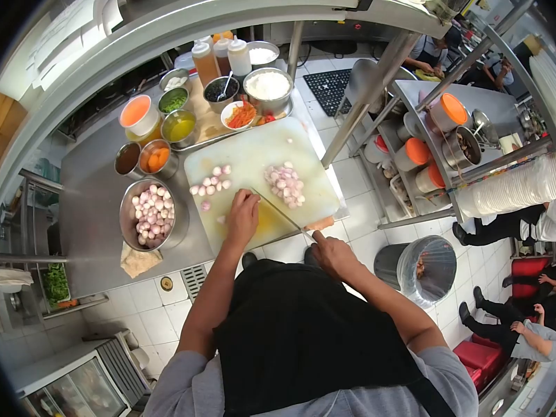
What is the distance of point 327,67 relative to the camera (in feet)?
5.150

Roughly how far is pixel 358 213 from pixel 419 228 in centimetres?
54.2

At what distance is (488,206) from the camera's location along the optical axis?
0.463m

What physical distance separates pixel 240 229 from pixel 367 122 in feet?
3.445

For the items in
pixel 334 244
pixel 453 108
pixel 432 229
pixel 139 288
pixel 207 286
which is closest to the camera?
pixel 207 286

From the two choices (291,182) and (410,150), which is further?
(410,150)

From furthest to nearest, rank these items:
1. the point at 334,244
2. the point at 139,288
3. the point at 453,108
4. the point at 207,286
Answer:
the point at 139,288
the point at 453,108
the point at 334,244
the point at 207,286

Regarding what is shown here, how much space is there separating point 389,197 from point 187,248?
1242mm

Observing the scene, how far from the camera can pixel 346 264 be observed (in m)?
0.439

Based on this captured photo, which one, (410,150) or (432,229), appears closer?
(410,150)

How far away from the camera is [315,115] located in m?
1.565

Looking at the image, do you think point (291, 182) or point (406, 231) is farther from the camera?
point (406, 231)

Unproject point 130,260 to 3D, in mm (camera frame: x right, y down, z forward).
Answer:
(-447, 147, 517)

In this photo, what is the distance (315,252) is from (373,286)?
0.162m

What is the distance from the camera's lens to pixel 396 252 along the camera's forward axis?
1132 mm

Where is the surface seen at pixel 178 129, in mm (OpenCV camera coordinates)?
(-327, -260, 607)

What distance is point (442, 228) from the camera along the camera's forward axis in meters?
1.395

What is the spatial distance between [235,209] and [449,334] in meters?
2.204

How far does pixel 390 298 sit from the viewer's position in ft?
1.216

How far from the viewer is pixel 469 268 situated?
1.264 m

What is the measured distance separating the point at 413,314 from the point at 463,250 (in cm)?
163.9

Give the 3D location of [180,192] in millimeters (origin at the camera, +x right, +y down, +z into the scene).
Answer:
(-312, -54, 630)

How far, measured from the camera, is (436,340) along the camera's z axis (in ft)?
0.934
